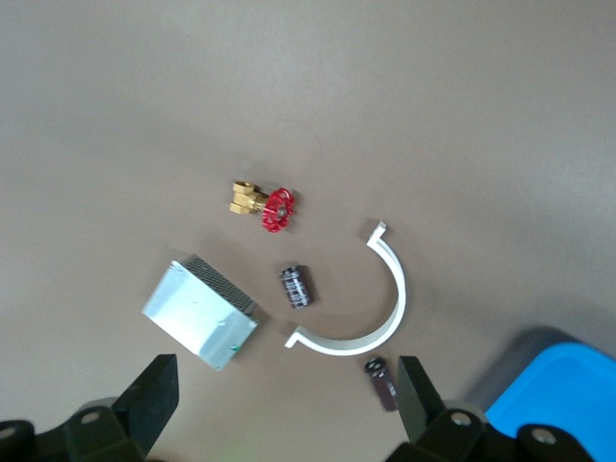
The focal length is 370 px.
| depth of pixel 264,402 | 54.0 centimeters |
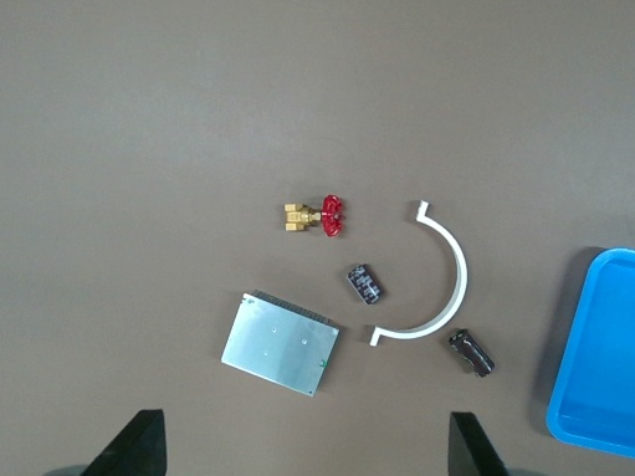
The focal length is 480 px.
| depth of pixel 477,265 | 62.4 centimeters |
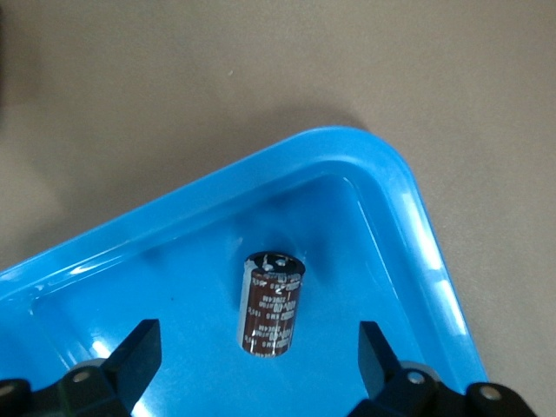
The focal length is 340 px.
| depth of pixel 343,149 | 13.4 centimeters |
